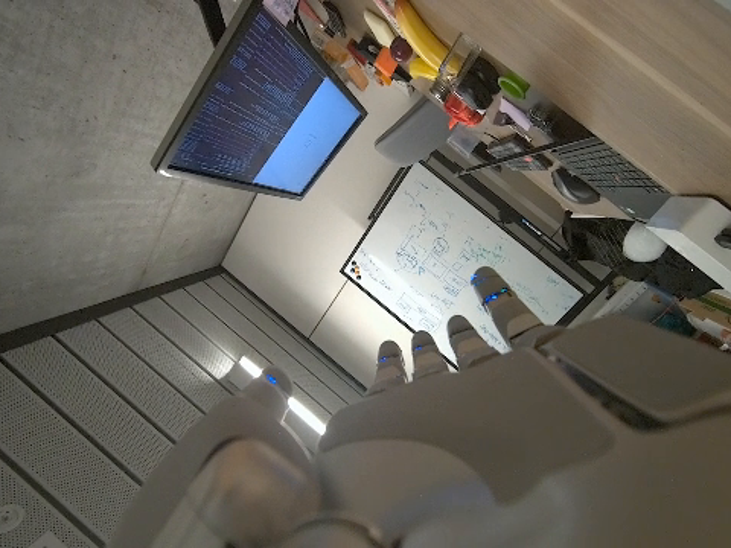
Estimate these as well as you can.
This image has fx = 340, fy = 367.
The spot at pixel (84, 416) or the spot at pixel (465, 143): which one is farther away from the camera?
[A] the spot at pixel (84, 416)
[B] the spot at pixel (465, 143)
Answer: [A]
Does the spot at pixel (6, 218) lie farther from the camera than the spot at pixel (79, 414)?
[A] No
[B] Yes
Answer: [A]
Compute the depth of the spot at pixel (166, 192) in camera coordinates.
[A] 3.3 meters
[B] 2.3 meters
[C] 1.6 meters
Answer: [C]
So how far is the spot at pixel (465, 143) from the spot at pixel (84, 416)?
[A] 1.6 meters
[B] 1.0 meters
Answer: [A]
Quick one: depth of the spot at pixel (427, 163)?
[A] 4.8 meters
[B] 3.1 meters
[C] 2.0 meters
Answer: [C]
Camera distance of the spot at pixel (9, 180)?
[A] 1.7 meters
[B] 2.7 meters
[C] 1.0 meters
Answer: [C]
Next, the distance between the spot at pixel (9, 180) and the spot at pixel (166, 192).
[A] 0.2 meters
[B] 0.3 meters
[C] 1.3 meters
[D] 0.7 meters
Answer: [D]
